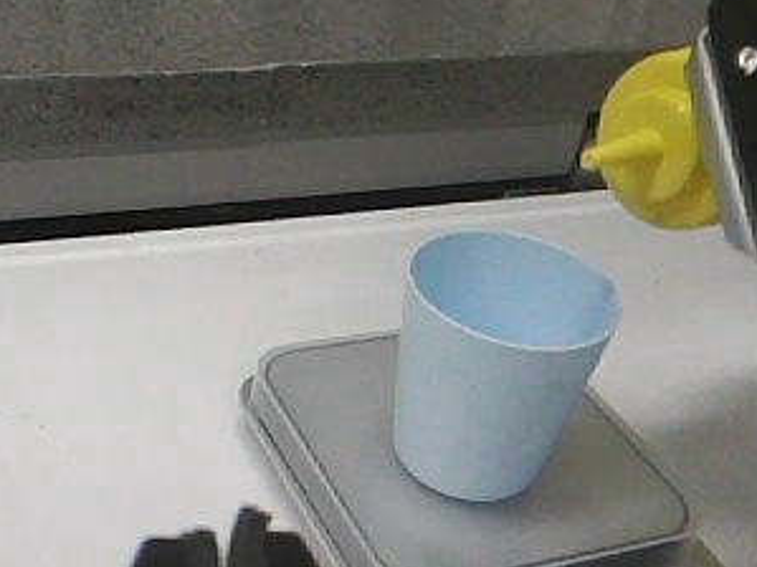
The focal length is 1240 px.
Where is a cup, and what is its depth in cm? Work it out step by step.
Pixel: (507, 315)
Endpoints: (420, 479), (539, 242)
Span in pixels = sqrt((539 - 420)^2 + (479 - 242)^2) = 265 px
True span ≈ 10.0 cm
Distance = focal length * true span / span in pixels = 1240 * 10.0 / 265 = 46.8 cm
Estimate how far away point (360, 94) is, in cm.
66.4
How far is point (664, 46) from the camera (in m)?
0.716
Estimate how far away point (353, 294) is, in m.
0.648
